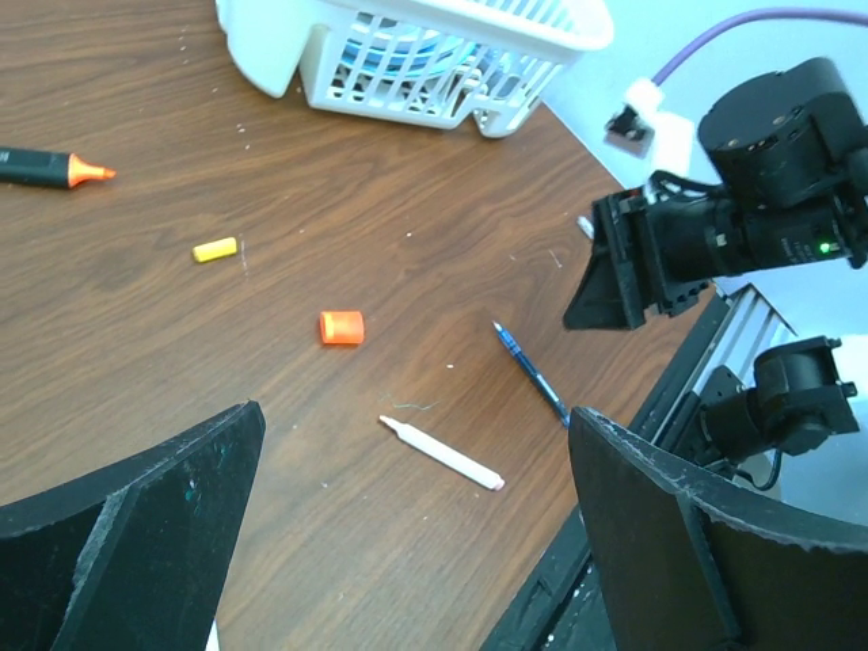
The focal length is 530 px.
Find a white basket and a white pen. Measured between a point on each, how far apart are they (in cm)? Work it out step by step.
White basket: pixel (417, 61), depth ≈ 51.2 cm
White pen: pixel (414, 437), depth ≈ 41.1 cm
Offset in the image plane ≈ 34.5 cm
Depth offset = 51.2 - 41.1 = 10.1 cm
Straight-line distance = sqrt(offset in the image plane^2 + depth offset^2) = sqrt(34.5^2 + 10.1^2) = 35.9 cm
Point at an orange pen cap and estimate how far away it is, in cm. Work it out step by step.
Pixel: (339, 326)
Edge pixels: (320, 327), (364, 327)
Size in the image = 364 - 320 = 44 px
Actual size ≈ 3.4 cm
Depth = focal length * actual size / size in the image = 530 * 3.4 / 44 = 41.0 cm
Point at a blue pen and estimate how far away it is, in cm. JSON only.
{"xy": [544, 387], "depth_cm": 49.2}
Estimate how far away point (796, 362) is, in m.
0.471
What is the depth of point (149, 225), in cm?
40.0
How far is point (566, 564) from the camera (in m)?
0.425
